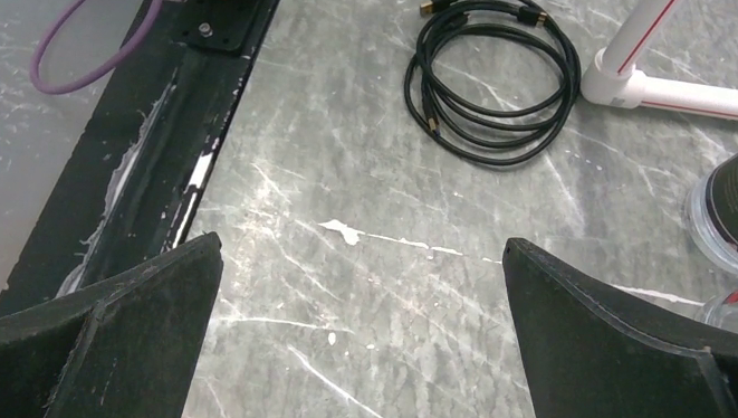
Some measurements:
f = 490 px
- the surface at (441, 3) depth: 46.3 cm
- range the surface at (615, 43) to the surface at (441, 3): 17.0 cm
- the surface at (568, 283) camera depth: 10.2 cm
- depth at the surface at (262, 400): 34.9 cm
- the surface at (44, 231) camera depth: 39.0 cm
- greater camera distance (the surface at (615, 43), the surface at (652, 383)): the surface at (615, 43)
